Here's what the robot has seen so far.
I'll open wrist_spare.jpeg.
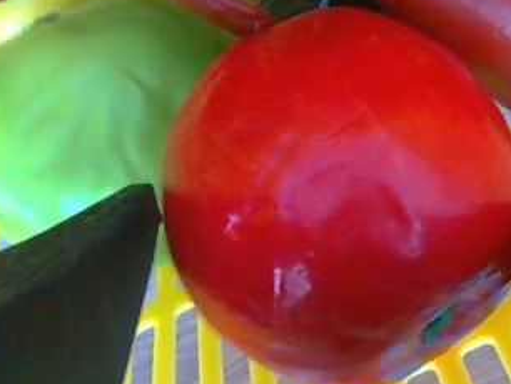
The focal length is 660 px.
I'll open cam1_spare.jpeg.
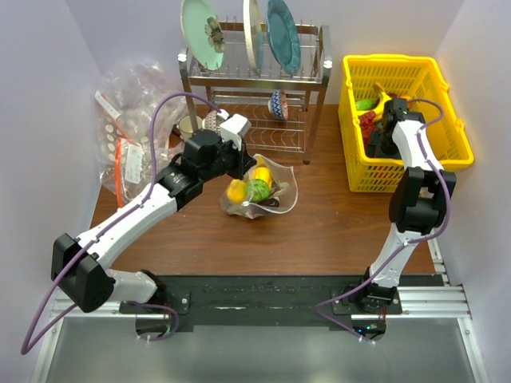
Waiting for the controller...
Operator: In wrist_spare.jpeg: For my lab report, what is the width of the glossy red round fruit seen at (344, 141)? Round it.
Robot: ~0.07 metres
